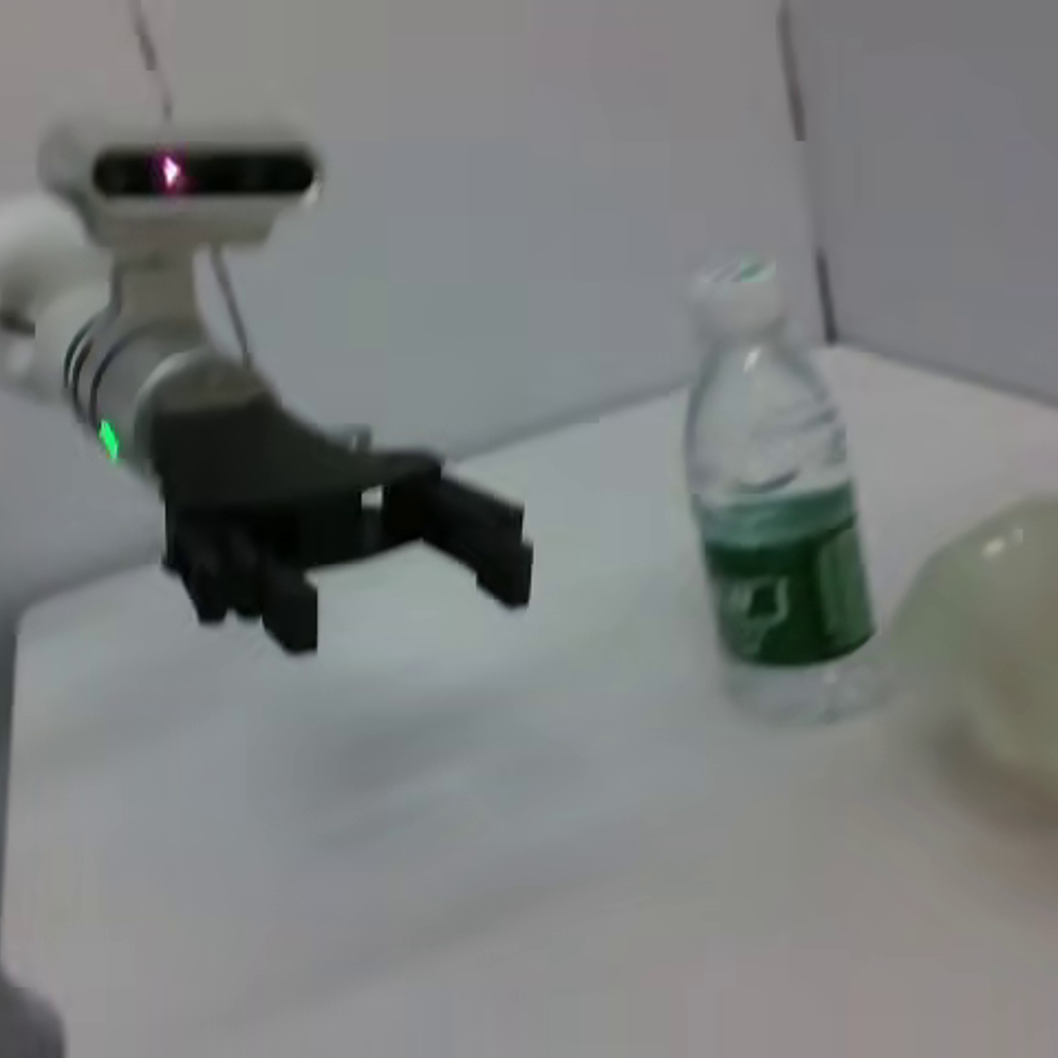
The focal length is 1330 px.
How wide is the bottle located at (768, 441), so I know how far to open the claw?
around 6 cm
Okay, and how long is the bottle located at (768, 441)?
around 18 cm
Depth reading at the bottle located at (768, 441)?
around 48 cm
